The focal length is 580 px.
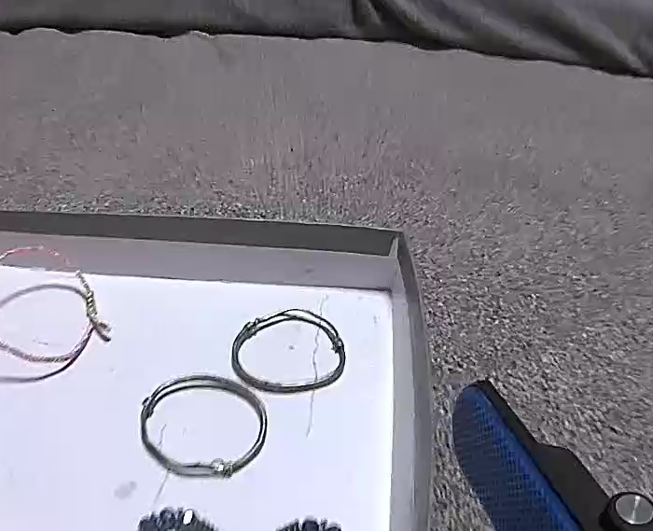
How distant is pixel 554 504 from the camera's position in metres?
0.08

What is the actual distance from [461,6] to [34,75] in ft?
1.63

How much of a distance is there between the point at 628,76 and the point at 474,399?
66.3 cm

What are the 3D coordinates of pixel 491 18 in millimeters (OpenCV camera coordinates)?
(207, -288, 625)

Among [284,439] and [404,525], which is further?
[284,439]

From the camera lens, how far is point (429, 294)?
0.948 ft

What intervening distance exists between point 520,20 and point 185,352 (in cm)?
58.6

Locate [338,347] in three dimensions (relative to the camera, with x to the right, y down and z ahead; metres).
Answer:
(0.006, 0.035, 0.248)

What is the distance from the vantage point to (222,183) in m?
0.37

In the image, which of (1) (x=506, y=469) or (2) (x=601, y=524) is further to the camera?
(1) (x=506, y=469)

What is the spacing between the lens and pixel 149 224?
271mm

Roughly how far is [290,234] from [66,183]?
0.19m

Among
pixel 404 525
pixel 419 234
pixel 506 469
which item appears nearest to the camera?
pixel 506 469

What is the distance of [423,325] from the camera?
8.46 inches

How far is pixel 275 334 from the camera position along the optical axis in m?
0.26

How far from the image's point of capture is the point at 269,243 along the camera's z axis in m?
0.27

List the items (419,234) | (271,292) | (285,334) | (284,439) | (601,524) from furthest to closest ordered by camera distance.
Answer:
(419,234), (271,292), (285,334), (284,439), (601,524)

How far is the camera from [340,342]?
0.816ft

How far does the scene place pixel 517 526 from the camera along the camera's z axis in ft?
0.28

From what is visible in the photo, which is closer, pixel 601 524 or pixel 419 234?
pixel 601 524

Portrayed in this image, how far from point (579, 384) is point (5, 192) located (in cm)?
36.6

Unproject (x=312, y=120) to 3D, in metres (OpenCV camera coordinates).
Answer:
(-0.009, -0.117, 0.458)

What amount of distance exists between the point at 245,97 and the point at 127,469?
0.37 m
